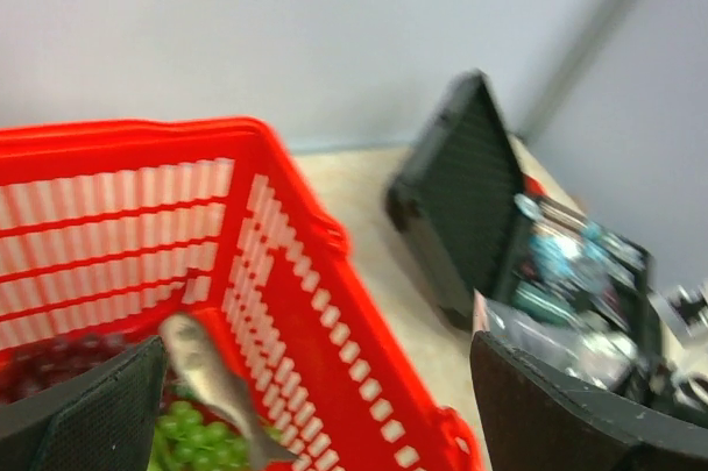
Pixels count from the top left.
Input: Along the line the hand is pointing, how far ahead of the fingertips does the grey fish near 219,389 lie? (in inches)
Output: The axial distance from the jaws to the grey fish near 219,389 is 5.6 inches.
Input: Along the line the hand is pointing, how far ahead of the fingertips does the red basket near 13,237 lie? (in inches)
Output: The axial distance from the jaws to the red basket near 13,237 is 7.6 inches.
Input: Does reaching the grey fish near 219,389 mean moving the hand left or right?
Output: For alignment with the grey fish near 219,389, the direction of travel is left.
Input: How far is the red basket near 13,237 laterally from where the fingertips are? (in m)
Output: The arm's lateral step to align the jaws with the red basket near 13,237 is 0.240 metres to the left.
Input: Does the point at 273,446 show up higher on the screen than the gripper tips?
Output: No.
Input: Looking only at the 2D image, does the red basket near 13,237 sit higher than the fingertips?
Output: Yes.
